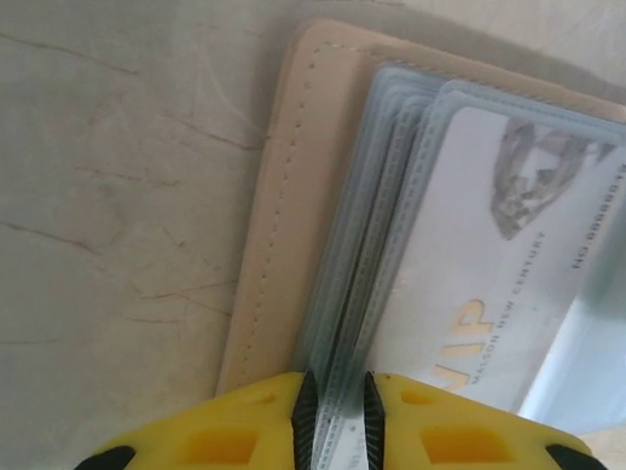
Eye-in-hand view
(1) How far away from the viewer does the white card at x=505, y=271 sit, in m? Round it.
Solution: 0.10 meters.
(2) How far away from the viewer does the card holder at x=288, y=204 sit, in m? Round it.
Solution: 0.08 meters.
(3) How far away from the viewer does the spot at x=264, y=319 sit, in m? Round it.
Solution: 0.09 meters.
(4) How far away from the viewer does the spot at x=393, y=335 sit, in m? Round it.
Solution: 0.09 meters.
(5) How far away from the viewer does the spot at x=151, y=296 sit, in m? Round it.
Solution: 0.08 meters.
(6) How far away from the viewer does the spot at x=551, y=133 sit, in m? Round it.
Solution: 0.08 meters.
